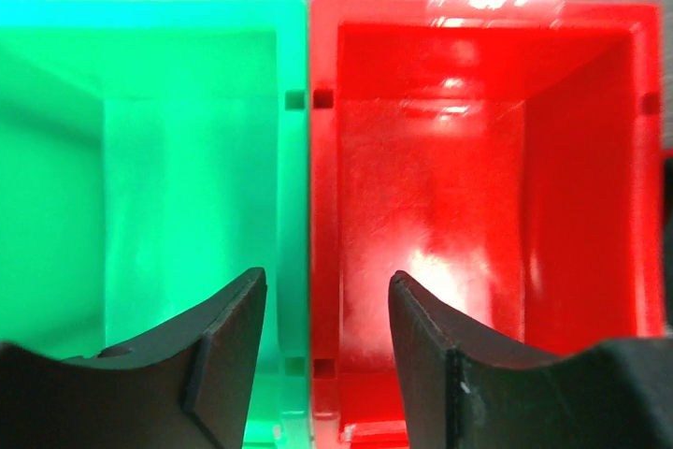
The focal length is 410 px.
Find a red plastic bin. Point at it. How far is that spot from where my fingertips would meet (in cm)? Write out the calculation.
Where the fingertips would meet: at (324, 278), depth ≈ 14.9 cm
Red plastic bin: at (487, 168), depth ≈ 21.2 cm
Forward = object depth − fingertip depth = 21.2 − 14.9 = 6.3 cm
Right of the fingertips ≈ 8.4 cm
Down from the fingertips ≈ -5.0 cm
Straight-line distance = √(forward² + right² + down²) = √(6.3² + 8.4² + (-5.0)²) = 11.6 cm
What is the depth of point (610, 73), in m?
0.151
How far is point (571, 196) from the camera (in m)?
0.174
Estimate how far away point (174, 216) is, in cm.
20.9
